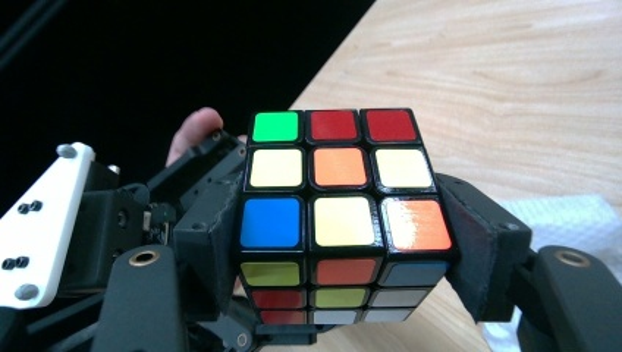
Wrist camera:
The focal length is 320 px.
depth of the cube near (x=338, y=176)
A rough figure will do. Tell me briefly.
The depth of the cube near (x=338, y=176) is 9 centimetres.
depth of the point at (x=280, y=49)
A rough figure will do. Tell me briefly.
The depth of the point at (x=280, y=49) is 109 centimetres.
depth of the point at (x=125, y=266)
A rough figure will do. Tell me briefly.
The depth of the point at (x=125, y=266) is 6 centimetres.
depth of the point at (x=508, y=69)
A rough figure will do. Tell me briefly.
The depth of the point at (x=508, y=69) is 28 centimetres.
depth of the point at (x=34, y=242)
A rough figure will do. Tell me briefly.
The depth of the point at (x=34, y=242) is 11 centimetres.
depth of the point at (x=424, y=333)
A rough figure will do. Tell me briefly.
The depth of the point at (x=424, y=333) is 20 centimetres.
